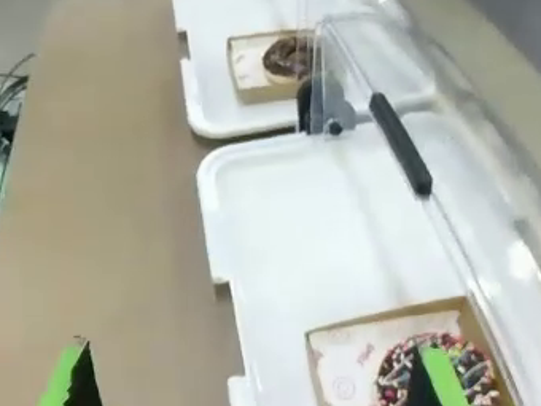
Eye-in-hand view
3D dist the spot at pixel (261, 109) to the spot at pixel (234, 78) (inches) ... 3
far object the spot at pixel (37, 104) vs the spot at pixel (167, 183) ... spot at pixel (37, 104)
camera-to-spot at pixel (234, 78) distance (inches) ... 29
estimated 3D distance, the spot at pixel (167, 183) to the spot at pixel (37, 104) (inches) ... 11
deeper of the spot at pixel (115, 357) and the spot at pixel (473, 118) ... spot at pixel (115, 357)
